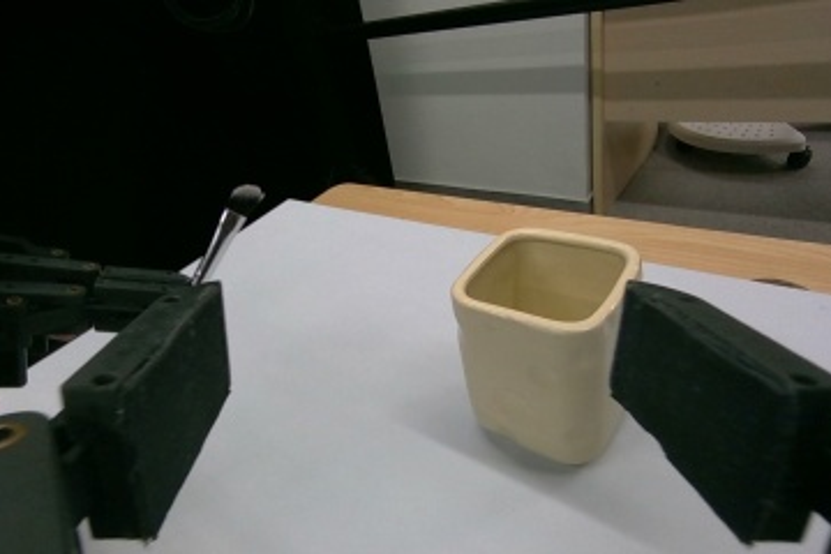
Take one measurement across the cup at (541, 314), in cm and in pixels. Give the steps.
Real span ≈ 12.4 cm
Edges: (524, 446), (552, 231)
Span in the image = sqrt((552 - 524)^2 + (446 - 231)^2) = 217 px
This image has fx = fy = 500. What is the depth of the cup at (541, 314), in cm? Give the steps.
Distance = focal length * real span / span in the image = 500 * 12.4 / 217 = 28.6 cm
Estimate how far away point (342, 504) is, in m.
0.297
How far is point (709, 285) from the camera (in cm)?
37.6
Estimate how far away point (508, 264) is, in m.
0.305
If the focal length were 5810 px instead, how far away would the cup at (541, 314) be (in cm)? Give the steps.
Distance = focal length * real span / span in the image = 5810 * 12.4 / 217 = 332.0 cm
